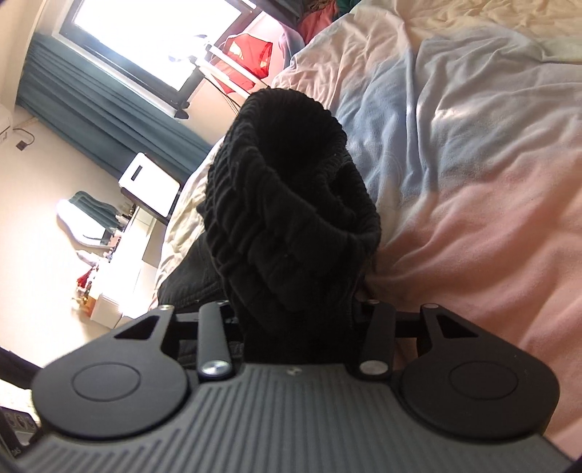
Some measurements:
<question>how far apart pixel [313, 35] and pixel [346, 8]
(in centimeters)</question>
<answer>around 24.2 cm</answer>
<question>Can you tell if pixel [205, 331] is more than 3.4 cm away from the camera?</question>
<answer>yes</answer>
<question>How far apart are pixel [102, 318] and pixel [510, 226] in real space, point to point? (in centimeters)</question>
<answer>around 171.6 cm</answer>
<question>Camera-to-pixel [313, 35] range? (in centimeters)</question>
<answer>around 112.2 cm</answer>
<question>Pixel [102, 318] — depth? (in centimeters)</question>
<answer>around 119.2 cm</answer>
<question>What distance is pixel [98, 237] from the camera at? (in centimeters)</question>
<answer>around 154.5 cm</answer>
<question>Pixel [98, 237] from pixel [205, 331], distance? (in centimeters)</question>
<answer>around 201.4 cm</answer>
